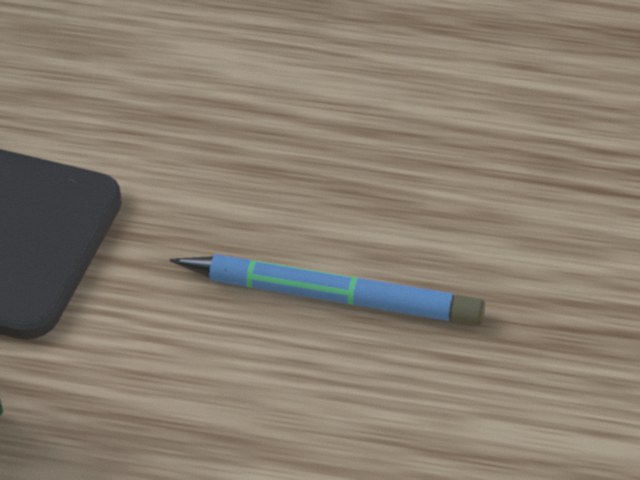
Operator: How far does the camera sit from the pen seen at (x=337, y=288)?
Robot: 74.3 centimetres
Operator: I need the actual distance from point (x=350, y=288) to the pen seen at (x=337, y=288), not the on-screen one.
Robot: 0.4 centimetres
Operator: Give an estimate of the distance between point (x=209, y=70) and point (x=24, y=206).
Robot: 9.7 centimetres
